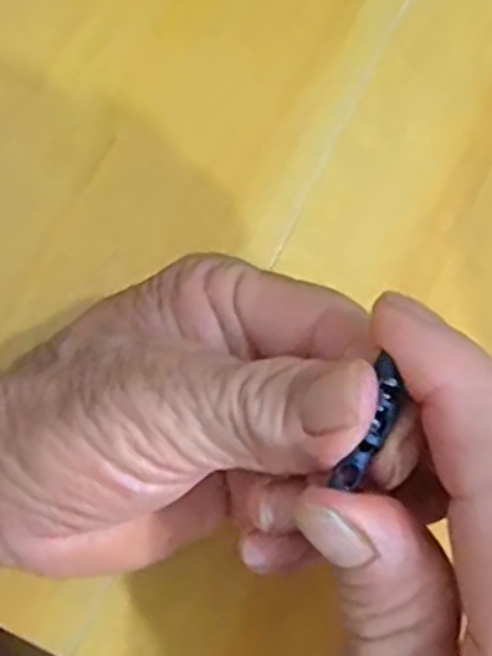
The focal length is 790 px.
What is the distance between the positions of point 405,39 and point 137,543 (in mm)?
202

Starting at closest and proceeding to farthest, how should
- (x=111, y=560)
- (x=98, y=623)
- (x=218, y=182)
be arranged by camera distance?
(x=111, y=560)
(x=98, y=623)
(x=218, y=182)

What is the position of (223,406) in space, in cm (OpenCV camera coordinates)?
(-0.4, 1.6, 15.9)

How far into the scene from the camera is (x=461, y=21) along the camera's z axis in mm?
287

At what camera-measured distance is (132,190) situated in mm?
272

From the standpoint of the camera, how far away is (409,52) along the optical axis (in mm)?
285

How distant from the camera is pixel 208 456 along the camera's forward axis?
0.540ft

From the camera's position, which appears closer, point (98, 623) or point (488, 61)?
point (98, 623)

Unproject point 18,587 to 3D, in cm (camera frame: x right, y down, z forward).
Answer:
(-6.9, 7.9, 24.5)

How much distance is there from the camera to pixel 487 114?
27.7 centimetres

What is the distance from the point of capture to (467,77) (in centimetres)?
28.1

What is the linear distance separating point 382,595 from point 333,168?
0.546 feet

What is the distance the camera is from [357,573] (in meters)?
0.14

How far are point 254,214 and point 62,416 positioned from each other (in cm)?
12.1

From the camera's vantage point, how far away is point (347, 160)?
0.27 m

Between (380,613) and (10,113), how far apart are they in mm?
216

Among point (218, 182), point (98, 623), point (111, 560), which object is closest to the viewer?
point (111, 560)

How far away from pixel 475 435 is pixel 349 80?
0.18m

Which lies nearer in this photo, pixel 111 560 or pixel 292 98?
pixel 111 560

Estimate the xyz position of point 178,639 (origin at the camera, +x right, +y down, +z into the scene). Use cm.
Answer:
(-2.0, 9.5, 24.0)

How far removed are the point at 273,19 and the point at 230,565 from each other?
0.632 feet

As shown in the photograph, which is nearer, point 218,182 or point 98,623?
point 98,623

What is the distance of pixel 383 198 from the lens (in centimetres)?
26.9
